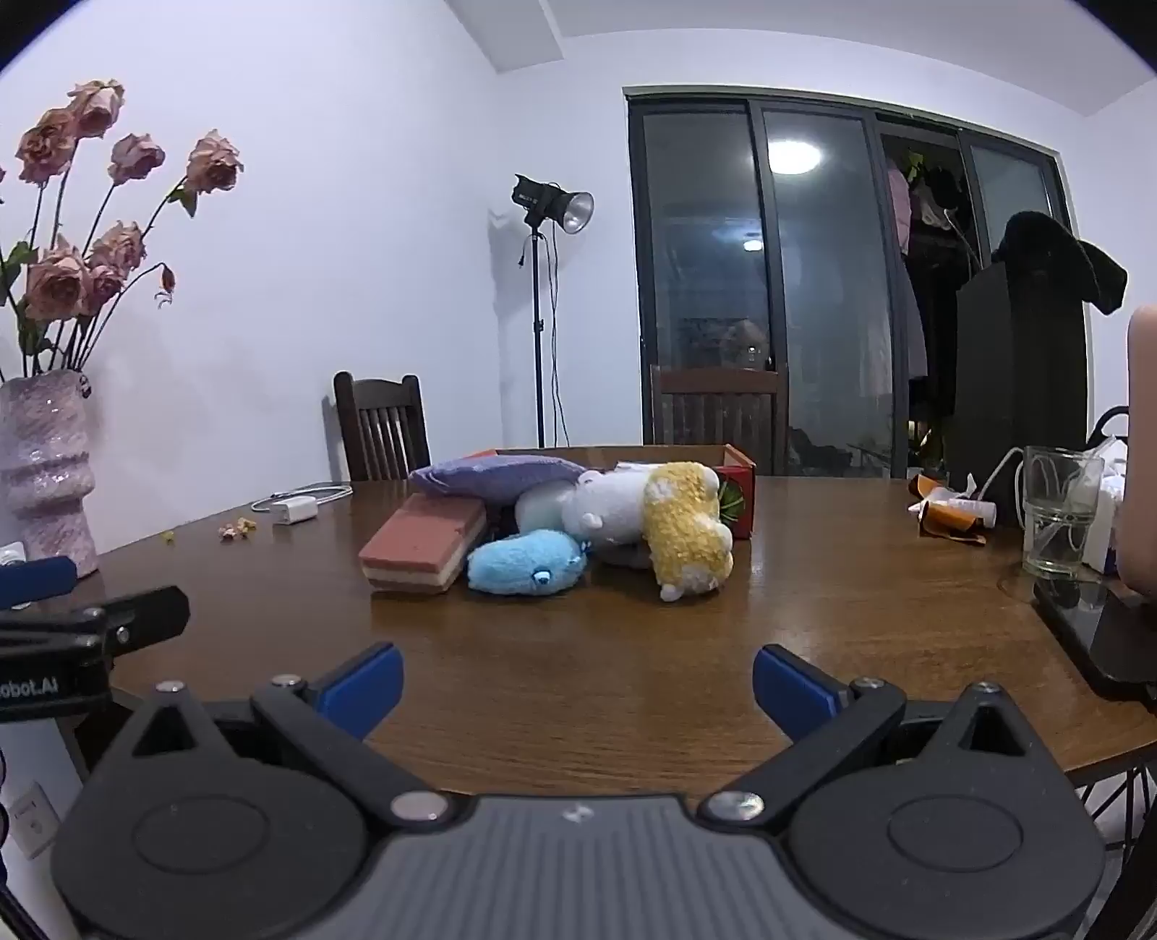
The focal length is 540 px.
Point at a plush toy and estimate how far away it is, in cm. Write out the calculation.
Location: (688, 540)
Endpoints: (646, 537), (718, 521)
Size in pixels = √((718 - 646)² + (537 - 521)²) = 74 px
True size ≈ 5.2 cm
Depth = focal length · true size / size in pixels = 540 · 5.2 / 74 = 37.9 cm
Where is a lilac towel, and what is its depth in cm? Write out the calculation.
Location: (496, 478)
Endpoints: (411, 479), (575, 479)
Size in pixels = 575 - 411 = 164 px
True size ≈ 13.8 cm
Depth = focal length · true size / size in pixels = 540 · 13.8 / 164 = 45.4 cm
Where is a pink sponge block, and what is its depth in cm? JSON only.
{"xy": [419, 549], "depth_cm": 38.8}
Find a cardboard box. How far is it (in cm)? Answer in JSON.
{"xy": [737, 481], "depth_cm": 48.4}
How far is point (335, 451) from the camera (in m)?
1.15
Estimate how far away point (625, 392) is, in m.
2.19
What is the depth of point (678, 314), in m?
2.19
